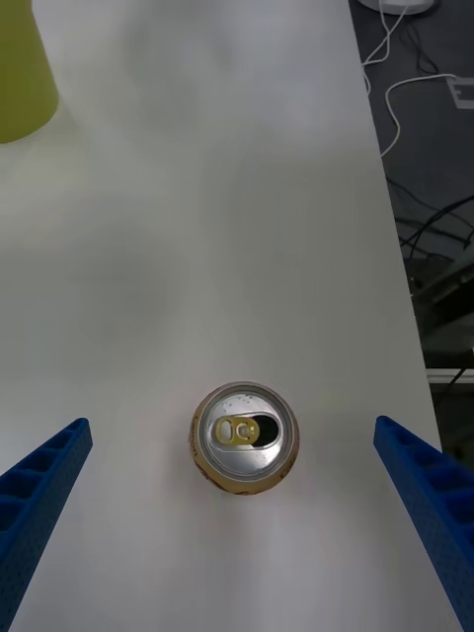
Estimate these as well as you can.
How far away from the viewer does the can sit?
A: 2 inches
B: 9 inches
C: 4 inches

B

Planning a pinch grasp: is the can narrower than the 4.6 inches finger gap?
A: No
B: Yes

B

